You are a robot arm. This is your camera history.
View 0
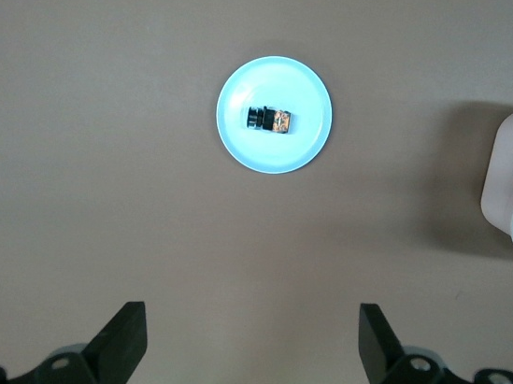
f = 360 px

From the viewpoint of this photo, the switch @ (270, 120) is 57.1 cm away.
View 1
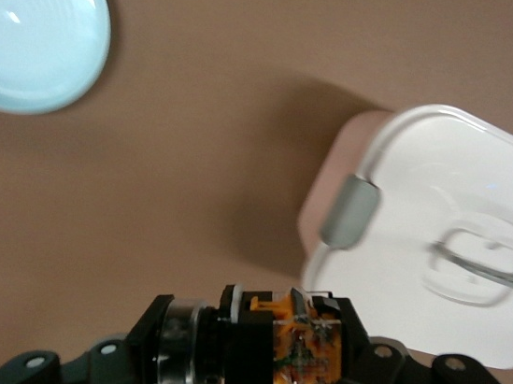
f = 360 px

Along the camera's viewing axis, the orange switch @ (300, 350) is 12.8 cm out.
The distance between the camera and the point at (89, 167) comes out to 42.4 cm.
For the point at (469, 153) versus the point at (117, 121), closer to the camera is the point at (469, 153).
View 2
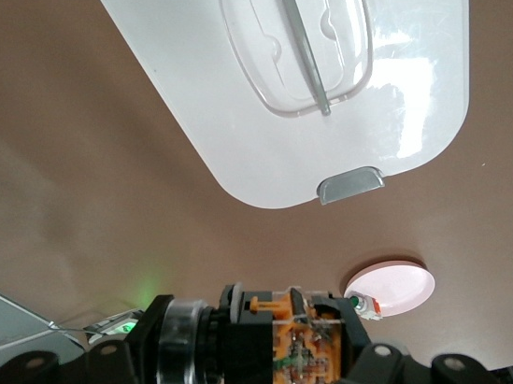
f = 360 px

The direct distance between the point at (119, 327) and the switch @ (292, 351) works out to 74.6 cm.
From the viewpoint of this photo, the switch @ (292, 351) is 12.8 cm away.
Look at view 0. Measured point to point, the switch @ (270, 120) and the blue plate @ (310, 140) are 7.3 cm apart.
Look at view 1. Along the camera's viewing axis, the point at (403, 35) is 41.1 cm out.
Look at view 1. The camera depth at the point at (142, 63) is 39.1 cm.
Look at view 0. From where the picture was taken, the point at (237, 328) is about 67.1 cm away.
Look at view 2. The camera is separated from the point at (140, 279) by 69.7 cm.
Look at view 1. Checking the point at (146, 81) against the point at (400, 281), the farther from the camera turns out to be the point at (146, 81).
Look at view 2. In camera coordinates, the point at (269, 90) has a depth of 28.4 cm.
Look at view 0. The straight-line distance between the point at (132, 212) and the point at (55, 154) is 16.5 cm.
